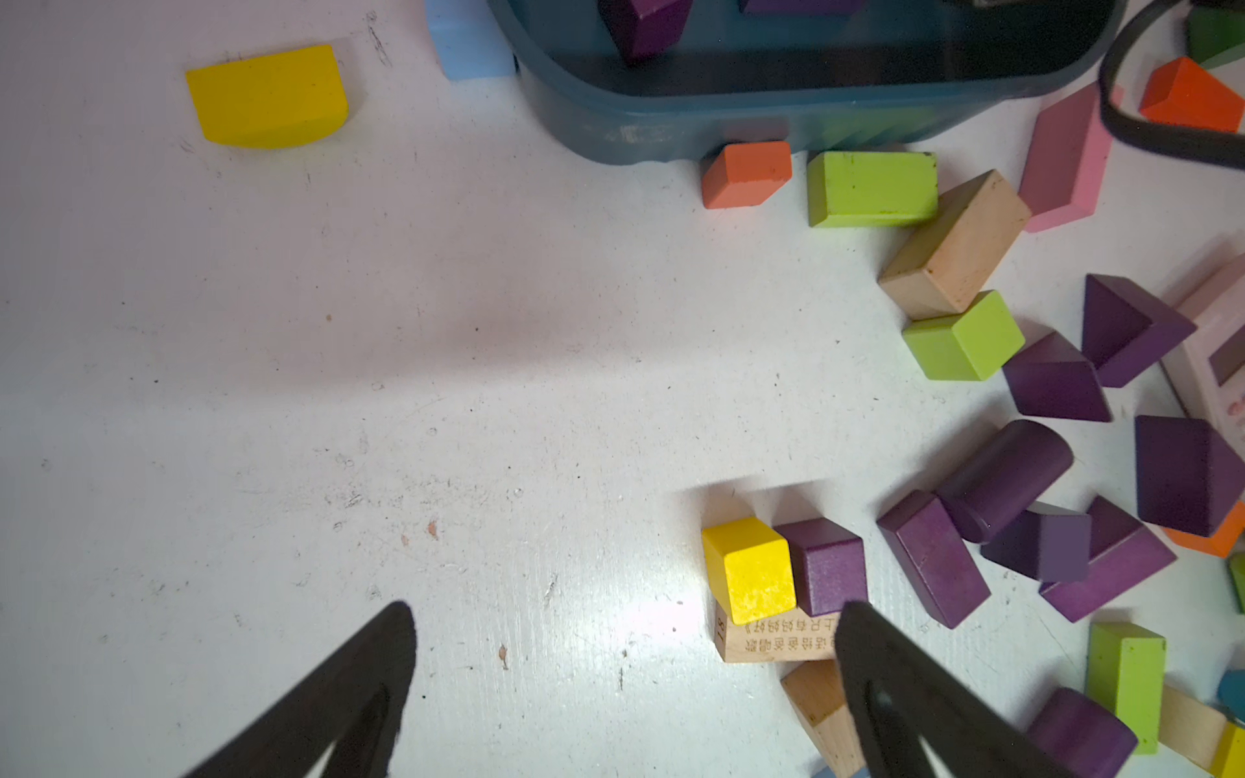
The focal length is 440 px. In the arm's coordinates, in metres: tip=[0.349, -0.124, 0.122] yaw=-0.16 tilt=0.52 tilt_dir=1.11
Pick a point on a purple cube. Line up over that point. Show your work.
Purple cube: pixel (827, 552)
Spot straight below the gripper: (586, 506)
Offset right in the picture: about 0.102 m
Offset up in the picture: about -0.016 m
Picture right, in the arm's axes = (cos(yaw), sin(yaw)) = (cos(-0.16), sin(-0.16)) = (0.987, -0.159)
Picture up, in the arm's axes = (-sin(yaw), cos(yaw)) = (0.159, 0.987)
Move = offset right * picture right + offset up * picture up = 0.102 * (0.987, -0.159) + (-0.016) * (0.159, 0.987) = (0.098, -0.032) m
Goal = tip + move = (0.349, -0.124) + (0.098, -0.032) = (0.447, -0.156) m
Distance to move = sqrt(0.098^2 + (-0.032)^2) = 0.103 m
Already lined up (within 0.02 m)? 0.103 >= 0.02, so no
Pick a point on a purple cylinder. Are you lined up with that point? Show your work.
Purple cylinder: pixel (1013, 468)
Spot straight below the gripper: (586, 506)
Offset right in the picture: about 0.201 m
Offset up in the picture: about 0.014 m
Picture right, in the arm's axes = (cos(yaw), sin(yaw)) = (cos(-0.16), sin(-0.16)) = (0.987, -0.159)
Picture up, in the arm's axes = (-sin(yaw), cos(yaw)) = (0.159, 0.987)
Move = offset right * picture right + offset up * picture up = 0.201 * (0.987, -0.159) + 0.014 * (0.159, 0.987) = (0.201, -0.018) m
Goal = tip + move = (0.349, -0.124) + (0.201, -0.018) = (0.550, -0.142) m
Distance to move = sqrt(0.201^2 + (-0.018)^2) = 0.202 m
Lined up (within 0.02 m)? 0.202 >= 0.02, so no
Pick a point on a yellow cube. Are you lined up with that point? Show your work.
Yellow cube: pixel (746, 549)
Spot straight below the gripper: (586, 506)
Offset right in the picture: about 0.065 m
Offset up in the picture: about -0.013 m
Picture right, in the arm's axes = (cos(yaw), sin(yaw)) = (cos(-0.16), sin(-0.16)) = (0.987, -0.159)
Picture up, in the arm's axes = (-sin(yaw), cos(yaw)) = (0.159, 0.987)
Move = offset right * picture right + offset up * picture up = 0.065 * (0.987, -0.159) + (-0.013) * (0.159, 0.987) = (0.062, -0.023) m
Goal = tip + move = (0.349, -0.124) + (0.062, -0.023) = (0.411, -0.147) m
Distance to move = sqrt(0.062^2 + (-0.023)^2) = 0.066 m
Lined up (within 0.02 m)? 0.066 >= 0.02, so no
